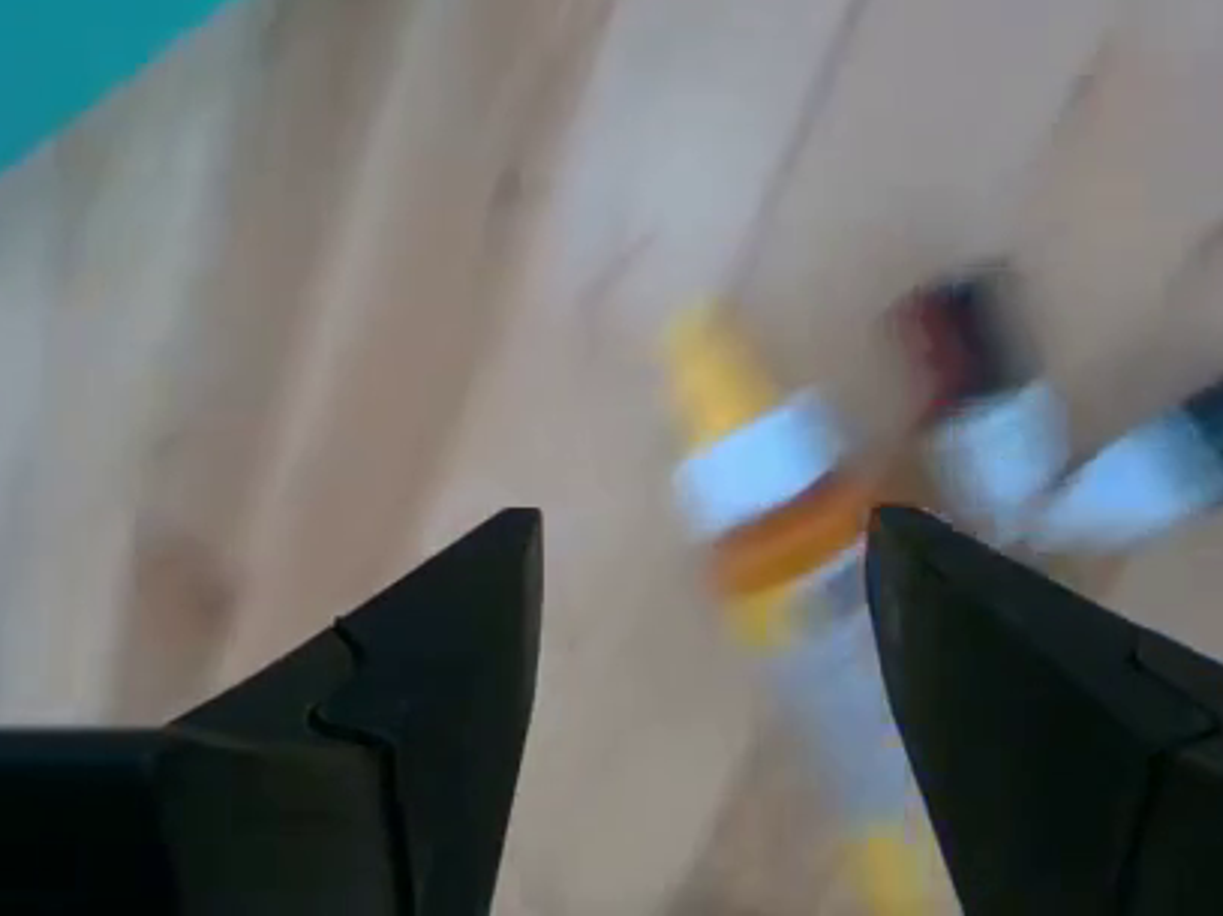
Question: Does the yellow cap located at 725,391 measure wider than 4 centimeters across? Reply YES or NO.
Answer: NO

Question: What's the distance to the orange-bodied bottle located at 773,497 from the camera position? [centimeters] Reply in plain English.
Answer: From where the picture was taken, the orange-bodied bottle located at 773,497 is about 17.1 centimeters away.

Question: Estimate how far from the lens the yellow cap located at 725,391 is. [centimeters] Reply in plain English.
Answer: The yellow cap located at 725,391 has a depth from the camera of 17.8 centimeters.

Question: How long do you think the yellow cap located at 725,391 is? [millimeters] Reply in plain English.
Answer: The estimated length of the yellow cap located at 725,391 is 23 millimeters.

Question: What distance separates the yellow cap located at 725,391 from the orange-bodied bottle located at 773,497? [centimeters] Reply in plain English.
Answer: The orange-bodied bottle located at 773,497 lies at a distance from the yellow cap located at 725,391 of about 2.1 centimeters.

